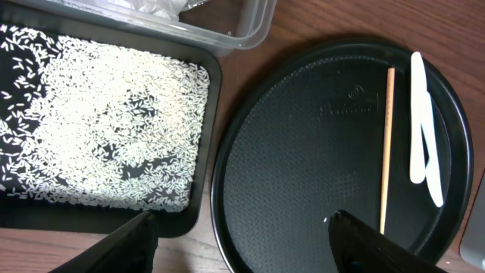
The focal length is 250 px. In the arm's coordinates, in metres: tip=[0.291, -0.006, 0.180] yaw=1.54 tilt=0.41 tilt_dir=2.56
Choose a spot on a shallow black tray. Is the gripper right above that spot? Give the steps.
Shallow black tray: pixel (24, 213)
Going straight down, the gripper lands at: (207, 148)
Error right in the picture ~ -0.177 m
Error up in the picture ~ -0.058 m
Picture right, in the arm's axes = (cos(yaw), sin(yaw)) = (cos(1.54), sin(1.54)) = (0.031, 1.000)
Picture up, in the arm's axes = (-sin(yaw), cos(yaw)) = (-1.000, 0.031)
Move = error right * picture right + error up * picture up = -0.177 * (0.031, 1.000) + (-0.058) * (-1.000, 0.031) = (0.053, -0.179) m
Goal = tip + move = (0.291, -0.006) + (0.053, -0.179) = (0.344, -0.185) m
Distance to move = sqrt(0.053**2 + (-0.179)**2) = 0.187 m
Lined up (within 0.02 m)? 0.187 >= 0.02, so no
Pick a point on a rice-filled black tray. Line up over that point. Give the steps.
Rice-filled black tray: pixel (51, 211)
Going straight down, the gripper lands at: (207, 148)
Error right in the picture ~ -0.157 m
Error up in the picture ~ -0.060 m
Picture right, in the arm's axes = (cos(yaw), sin(yaw)) = (cos(1.54), sin(1.54)) = (0.031, 1.000)
Picture up, in the arm's axes = (-sin(yaw), cos(yaw)) = (-1.000, 0.031)
Move = error right * picture right + error up * picture up = -0.157 * (0.031, 1.000) + (-0.060) * (-1.000, 0.031) = (0.055, -0.159) m
Goal = tip + move = (0.291, -0.006) + (0.055, -0.159) = (0.346, -0.165) m
Distance to move = sqrt(0.055**2 + (-0.159)**2) = 0.168 m
Lined up before the move (within 0.02 m)? 0.168 >= 0.02, so no
